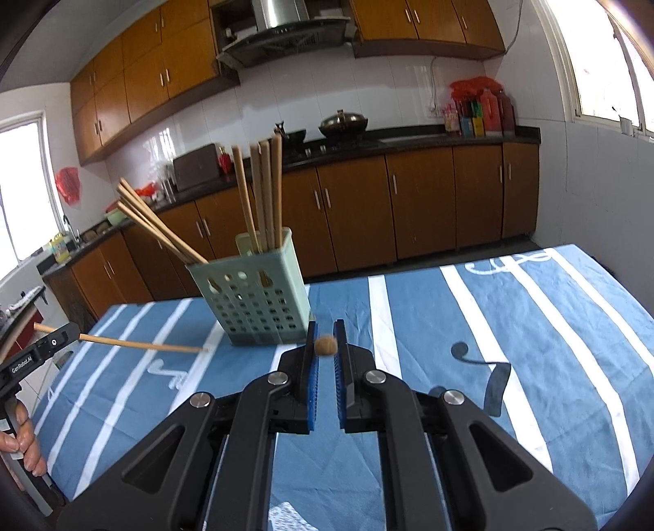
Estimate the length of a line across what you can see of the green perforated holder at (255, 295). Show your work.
Actual size ≈ 15.6 cm
Edges: (236, 236), (263, 344)
Size in the image = √((263 − 236)² + (344 − 236)²) = 111 px
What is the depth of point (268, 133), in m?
1.709
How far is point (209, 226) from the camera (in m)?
1.457
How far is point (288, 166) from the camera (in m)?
1.305
